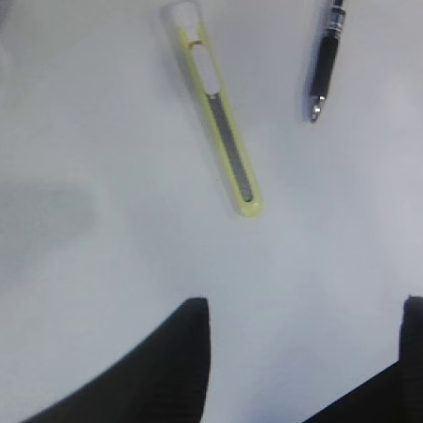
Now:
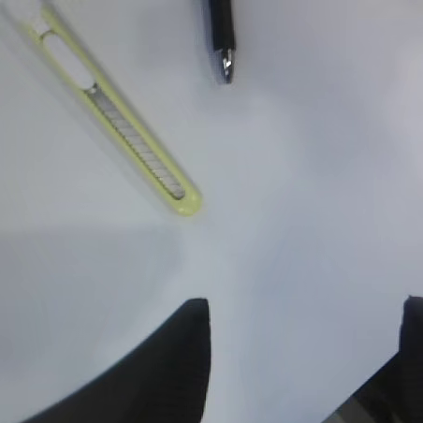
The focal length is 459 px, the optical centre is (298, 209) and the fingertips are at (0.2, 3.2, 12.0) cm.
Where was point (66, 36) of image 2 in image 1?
[209, 49]
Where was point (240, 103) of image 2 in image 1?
[316, 140]
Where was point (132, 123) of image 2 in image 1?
[232, 132]
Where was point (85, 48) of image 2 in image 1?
[215, 63]
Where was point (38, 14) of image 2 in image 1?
[195, 26]
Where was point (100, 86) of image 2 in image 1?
[220, 96]
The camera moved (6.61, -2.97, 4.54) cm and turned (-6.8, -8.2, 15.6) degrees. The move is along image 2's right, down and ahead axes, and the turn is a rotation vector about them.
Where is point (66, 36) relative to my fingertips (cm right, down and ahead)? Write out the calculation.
Same point in image 1: (209, 49)
Lens distortion: small
With the camera's turn undone = (209, 49) rotated by (6.8, 8.2, -15.6) degrees = (225, 13)
Disparity in x = 225 - 66 = 159 px
Pixels from centre = 225 - 298 = -73 px
Depth = (focal length · move right - pixels from centre · move ahead) / disparity = (459 · 6.61 - (-73) · 4.54) / 159 = (3033.99 - (-331.42)) / 159 = 3365.41 / 159 = 21.2 cm
Right of the camera ≈ -10.5 cm
Down from the camera ≈ -7.9 cm
Offset = (right, down, depth) - fingertips = (-10.5, -7.9, 21.2) - (0.2, 3.2, 12.0) = (-10.7, -11.1, 9.2) cm
Between the fingers? no
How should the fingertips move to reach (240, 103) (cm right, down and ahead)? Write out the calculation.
Same point in image 1: (316, 140)
Lens distortion: small
With the camera's turn undone = (316, 140) rotated by (6.8, 8.2, -15.6) degrees = (355, 71)
Disparity in x = 355 - 240 = 115 px
Pixels from centre = 355 - 298 = 57 px
Depth = (focal length · move right - pixels from centre · move ahead) / disparity = (459 · 6.61 - 57 · 4.54) / 115 = (3033.99 - 258.78) / 115 = 2775.21 / 115 = 24.1 cm
Right of the camera = (x - centre x) · depth / focal length = (240 - 298) · 24.1 / 459 = -3.0 cm
Down from the camera = (y - centre y) · depth / focal length = (103 - 209) · 24.1 / 459 = -5.6 cm
Offset = (right, down, depth) - fingertips = (-3.0, -5.6, 24.1) - (0.2, 3.2, 12.0) = (-3.2, -8.8, 12.1) cm
Between the fingers? no
